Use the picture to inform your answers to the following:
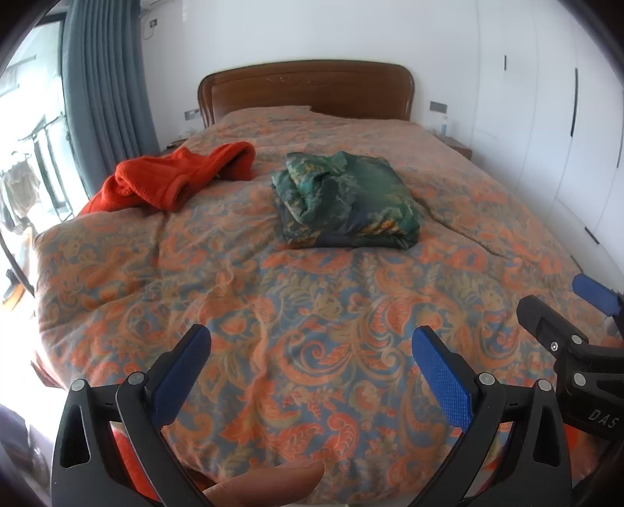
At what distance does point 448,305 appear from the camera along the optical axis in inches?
11.83

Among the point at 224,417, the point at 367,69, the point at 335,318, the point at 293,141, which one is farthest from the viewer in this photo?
the point at 367,69

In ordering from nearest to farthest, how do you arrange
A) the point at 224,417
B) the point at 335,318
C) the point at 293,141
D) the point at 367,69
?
1. the point at 224,417
2. the point at 335,318
3. the point at 293,141
4. the point at 367,69

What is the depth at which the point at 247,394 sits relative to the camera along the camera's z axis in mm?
235

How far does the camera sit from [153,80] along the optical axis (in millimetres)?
1365

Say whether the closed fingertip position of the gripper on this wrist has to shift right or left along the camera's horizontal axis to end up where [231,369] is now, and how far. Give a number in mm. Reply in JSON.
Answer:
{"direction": "left", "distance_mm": 94}

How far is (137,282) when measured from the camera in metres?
0.346

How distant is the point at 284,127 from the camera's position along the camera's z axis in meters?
1.259

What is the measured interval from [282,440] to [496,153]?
2315 mm

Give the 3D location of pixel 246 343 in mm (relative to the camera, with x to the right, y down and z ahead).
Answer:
(-80, 106, 286)

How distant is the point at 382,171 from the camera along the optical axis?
432 millimetres

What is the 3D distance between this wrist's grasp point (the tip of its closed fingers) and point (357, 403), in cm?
15.2

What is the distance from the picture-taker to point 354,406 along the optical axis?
0.214m

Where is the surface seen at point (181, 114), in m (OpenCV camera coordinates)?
(-1.142, -1.289, 1.635)

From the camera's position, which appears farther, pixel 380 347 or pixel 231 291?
pixel 231 291

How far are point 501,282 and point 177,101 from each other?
2.412 meters

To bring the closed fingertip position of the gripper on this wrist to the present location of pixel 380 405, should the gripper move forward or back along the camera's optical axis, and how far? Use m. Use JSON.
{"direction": "forward", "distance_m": 0.079}

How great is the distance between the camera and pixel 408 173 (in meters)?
0.640

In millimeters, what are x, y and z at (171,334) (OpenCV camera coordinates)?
(-196, 105, 290)

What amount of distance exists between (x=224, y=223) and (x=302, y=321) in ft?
0.932

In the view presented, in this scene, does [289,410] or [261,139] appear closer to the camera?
[289,410]

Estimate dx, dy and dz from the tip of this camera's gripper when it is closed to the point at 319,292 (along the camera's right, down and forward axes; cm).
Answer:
(1.4, 1.2, 21.2)

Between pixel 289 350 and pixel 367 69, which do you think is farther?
pixel 367 69

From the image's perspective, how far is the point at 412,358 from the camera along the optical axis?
0.806 feet

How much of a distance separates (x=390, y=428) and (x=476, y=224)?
48.4cm

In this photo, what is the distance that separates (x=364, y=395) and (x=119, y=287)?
41.0 centimetres

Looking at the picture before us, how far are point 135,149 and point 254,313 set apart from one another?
2314mm
